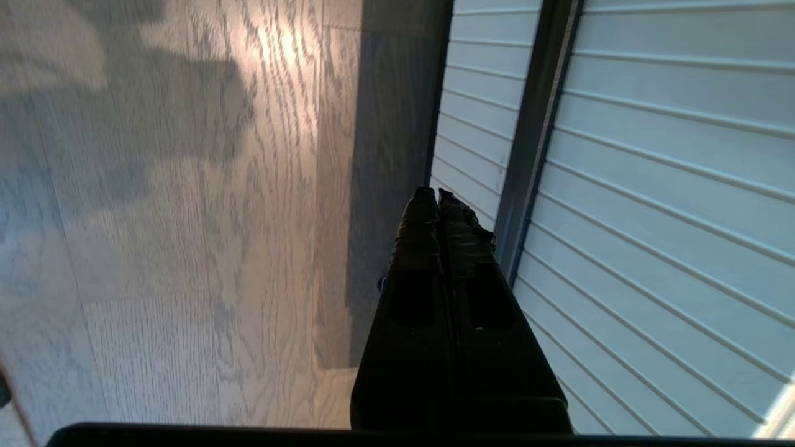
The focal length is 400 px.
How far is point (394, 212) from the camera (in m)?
0.555
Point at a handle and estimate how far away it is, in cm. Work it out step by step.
Location: (534, 125)
Endpoints: (514, 136), (548, 144)
Span in the image = √((548 − 514)² + (144 − 136)²) = 35 px
True span ≈ 2.3 cm
Distance = focal length × true span / span in the image = 400 × 2.3 / 35 = 26.3 cm
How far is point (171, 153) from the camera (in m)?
0.421
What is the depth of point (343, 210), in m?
0.525
